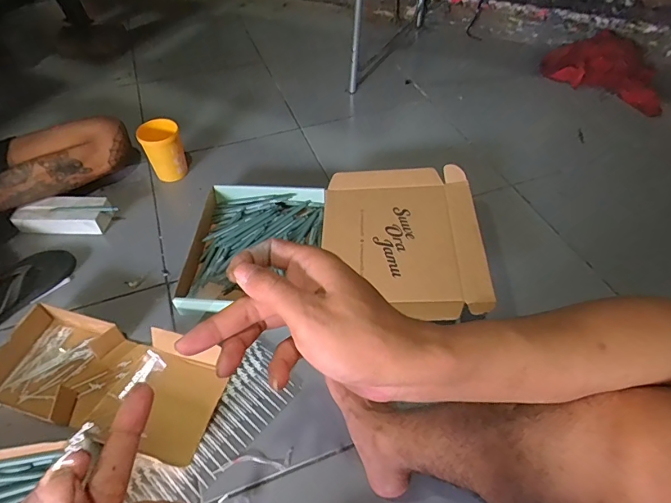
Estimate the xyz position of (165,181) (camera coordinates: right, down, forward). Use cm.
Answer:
(-40.3, -16.5, 100.3)

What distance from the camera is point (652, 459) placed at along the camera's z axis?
0.25m

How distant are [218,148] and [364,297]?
3.079ft

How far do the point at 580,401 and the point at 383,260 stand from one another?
19.54 inches

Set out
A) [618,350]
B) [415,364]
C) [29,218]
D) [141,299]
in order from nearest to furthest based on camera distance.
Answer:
1. [415,364]
2. [618,350]
3. [141,299]
4. [29,218]

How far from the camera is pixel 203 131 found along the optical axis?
110.6 cm

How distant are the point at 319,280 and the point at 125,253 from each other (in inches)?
29.49

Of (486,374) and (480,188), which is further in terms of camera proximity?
(480,188)

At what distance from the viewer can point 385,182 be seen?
0.92 metres

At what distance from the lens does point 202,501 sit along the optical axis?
599mm

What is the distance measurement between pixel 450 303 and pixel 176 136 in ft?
2.29

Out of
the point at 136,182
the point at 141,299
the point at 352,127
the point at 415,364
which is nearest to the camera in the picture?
the point at 415,364

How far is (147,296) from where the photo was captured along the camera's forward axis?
813mm

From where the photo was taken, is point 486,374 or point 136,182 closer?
point 486,374

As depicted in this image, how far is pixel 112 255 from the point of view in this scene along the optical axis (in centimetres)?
87.7

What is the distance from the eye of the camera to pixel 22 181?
0.89 m

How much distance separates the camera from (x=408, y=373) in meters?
0.24

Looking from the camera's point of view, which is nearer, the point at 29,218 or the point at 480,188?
the point at 29,218

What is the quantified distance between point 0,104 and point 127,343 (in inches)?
44.51

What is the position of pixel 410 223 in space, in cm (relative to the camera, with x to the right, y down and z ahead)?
(14.6, -5.4, 82.7)

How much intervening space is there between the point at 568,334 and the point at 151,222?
2.833 feet

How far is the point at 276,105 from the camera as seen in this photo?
1213mm

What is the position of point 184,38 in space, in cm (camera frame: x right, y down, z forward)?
(-57.5, -81.3, 160.3)
